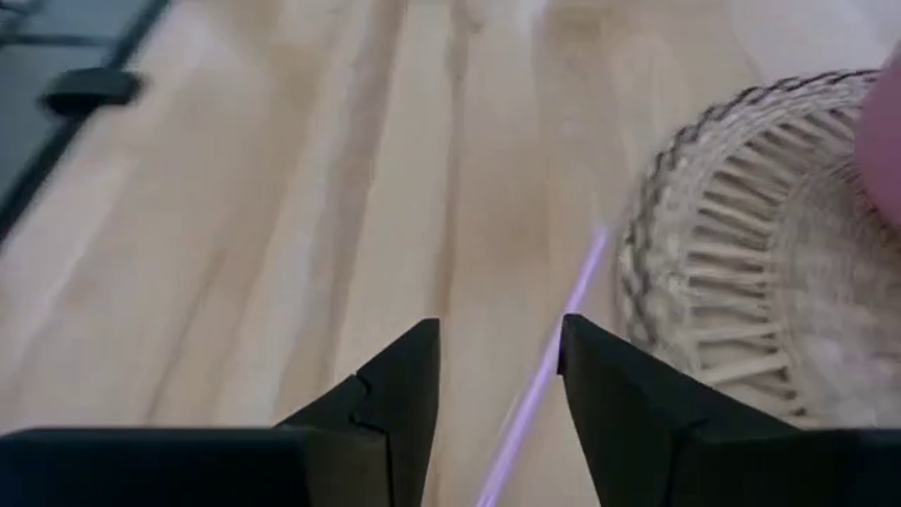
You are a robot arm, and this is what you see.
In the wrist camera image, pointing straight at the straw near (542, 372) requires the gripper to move down.
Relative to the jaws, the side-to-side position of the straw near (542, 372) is 3 centimeters to the right.
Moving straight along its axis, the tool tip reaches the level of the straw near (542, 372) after 7 centimeters.
